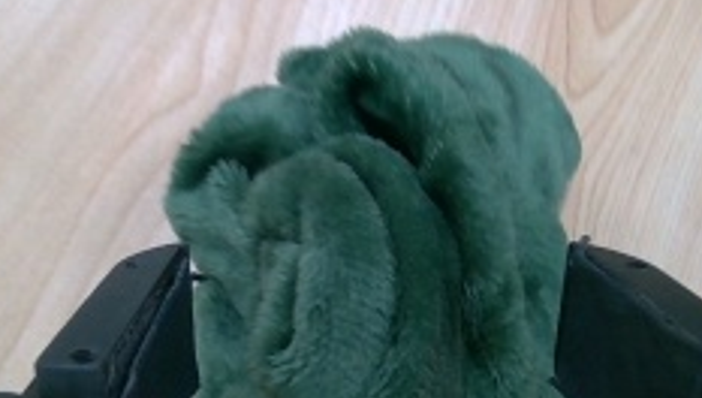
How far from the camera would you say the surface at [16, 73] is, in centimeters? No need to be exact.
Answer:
~22 centimeters
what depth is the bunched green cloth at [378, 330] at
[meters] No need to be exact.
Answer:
~0.08 meters
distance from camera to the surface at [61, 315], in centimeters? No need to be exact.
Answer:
~19 centimeters
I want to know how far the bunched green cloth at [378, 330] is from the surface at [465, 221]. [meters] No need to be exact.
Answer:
~0.02 meters
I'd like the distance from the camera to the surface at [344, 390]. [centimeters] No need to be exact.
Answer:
~8 centimeters
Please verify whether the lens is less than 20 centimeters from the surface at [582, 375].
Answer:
Yes
